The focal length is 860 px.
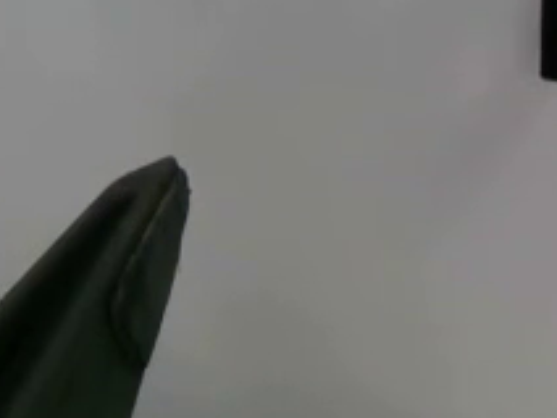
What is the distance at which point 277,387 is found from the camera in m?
0.52

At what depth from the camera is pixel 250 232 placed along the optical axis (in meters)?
0.44

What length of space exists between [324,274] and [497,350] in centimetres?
9.4

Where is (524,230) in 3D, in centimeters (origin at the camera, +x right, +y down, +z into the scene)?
(10.5, 0.9, 35.5)

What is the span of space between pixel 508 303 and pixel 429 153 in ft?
0.29

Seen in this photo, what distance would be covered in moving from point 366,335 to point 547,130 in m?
0.17

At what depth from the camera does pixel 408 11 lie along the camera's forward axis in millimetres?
315

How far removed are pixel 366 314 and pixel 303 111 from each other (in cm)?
12.2

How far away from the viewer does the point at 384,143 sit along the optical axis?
0.36 meters

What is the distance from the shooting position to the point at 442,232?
378 mm

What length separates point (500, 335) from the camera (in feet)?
1.33

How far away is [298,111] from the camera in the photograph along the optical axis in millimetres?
371

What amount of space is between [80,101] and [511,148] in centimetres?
20.9

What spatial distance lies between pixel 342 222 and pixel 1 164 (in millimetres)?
197

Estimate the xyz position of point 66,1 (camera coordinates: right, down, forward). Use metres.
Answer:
(-0.087, -0.088, 0.391)

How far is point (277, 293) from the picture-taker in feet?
1.51

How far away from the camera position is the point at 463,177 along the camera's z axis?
353 mm

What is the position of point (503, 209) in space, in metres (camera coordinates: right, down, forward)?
(0.095, 0.000, 0.353)
